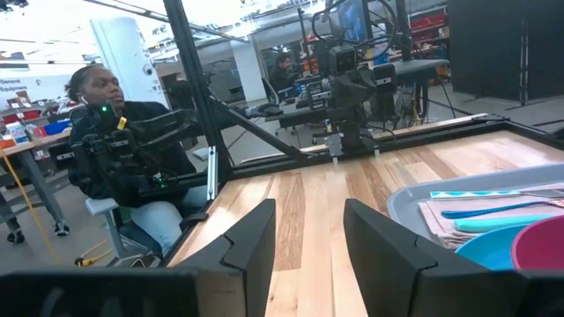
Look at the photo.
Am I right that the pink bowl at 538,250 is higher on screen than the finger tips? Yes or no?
no
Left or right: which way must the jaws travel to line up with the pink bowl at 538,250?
right
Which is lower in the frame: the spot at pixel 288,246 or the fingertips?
the spot at pixel 288,246
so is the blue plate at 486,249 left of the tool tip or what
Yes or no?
no
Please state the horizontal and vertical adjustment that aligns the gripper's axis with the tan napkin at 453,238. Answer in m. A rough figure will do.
0.20 m to the right, then 0.16 m down
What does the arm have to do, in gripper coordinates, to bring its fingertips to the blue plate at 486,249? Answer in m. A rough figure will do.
0.21 m to the right, then 0.15 m down, then 0.16 m forward
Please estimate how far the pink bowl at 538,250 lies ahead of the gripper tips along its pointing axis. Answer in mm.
104 mm
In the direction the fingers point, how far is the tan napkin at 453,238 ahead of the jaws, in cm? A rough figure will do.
20 cm
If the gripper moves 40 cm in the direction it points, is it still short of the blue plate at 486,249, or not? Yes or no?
no
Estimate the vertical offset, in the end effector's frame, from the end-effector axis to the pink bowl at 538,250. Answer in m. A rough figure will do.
0.10 m down
